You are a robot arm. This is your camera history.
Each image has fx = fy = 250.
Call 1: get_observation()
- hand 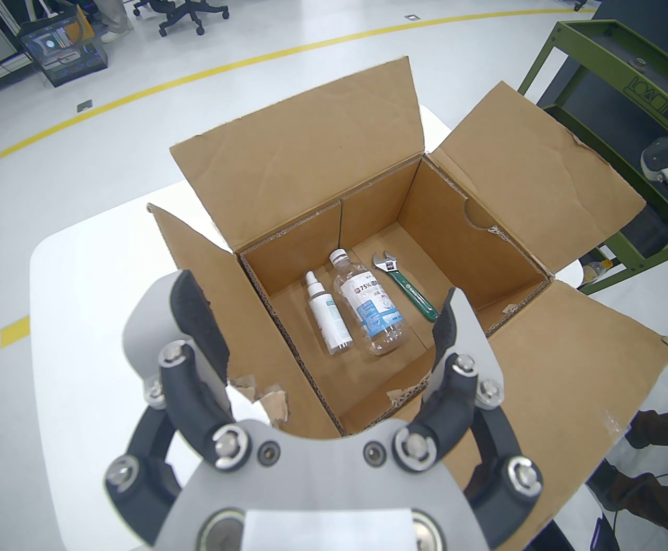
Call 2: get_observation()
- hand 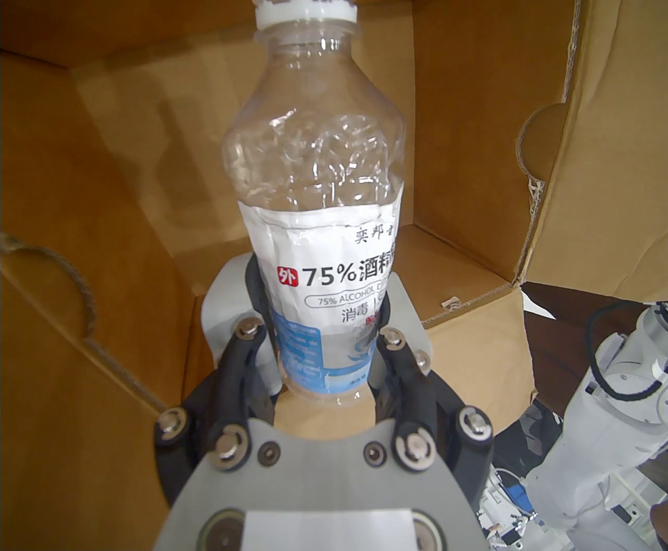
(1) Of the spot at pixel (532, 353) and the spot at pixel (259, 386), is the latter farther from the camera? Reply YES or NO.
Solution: NO
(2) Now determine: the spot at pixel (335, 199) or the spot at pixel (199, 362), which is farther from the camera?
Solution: spot at pixel (199, 362)
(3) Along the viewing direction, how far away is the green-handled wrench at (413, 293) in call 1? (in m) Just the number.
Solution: 0.385
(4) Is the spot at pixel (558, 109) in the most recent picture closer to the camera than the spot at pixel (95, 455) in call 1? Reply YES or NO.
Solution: YES
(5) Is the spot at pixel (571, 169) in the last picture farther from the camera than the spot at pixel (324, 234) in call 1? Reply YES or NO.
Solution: NO
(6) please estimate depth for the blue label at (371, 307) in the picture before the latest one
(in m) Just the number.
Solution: 0.343
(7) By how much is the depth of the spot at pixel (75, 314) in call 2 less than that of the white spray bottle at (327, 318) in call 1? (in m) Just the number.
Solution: 0.234
